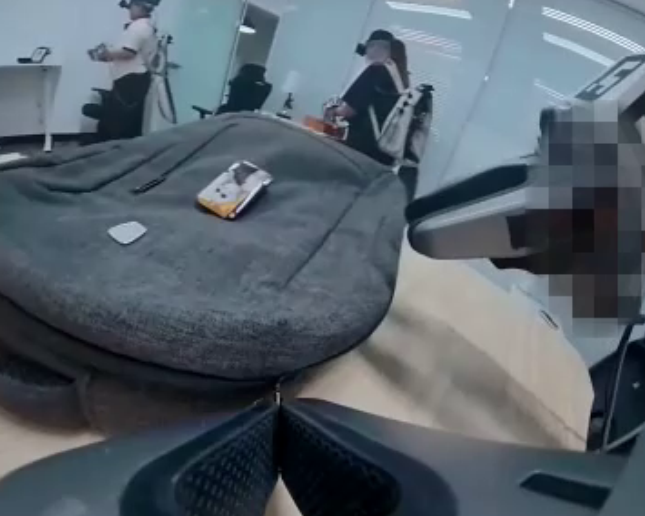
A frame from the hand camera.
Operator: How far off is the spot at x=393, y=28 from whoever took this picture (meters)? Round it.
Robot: 1.8
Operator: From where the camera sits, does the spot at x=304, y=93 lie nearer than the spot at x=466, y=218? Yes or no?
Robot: no
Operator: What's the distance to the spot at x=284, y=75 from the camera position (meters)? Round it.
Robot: 2.5
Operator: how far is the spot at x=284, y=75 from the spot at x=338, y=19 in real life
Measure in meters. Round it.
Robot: 0.8
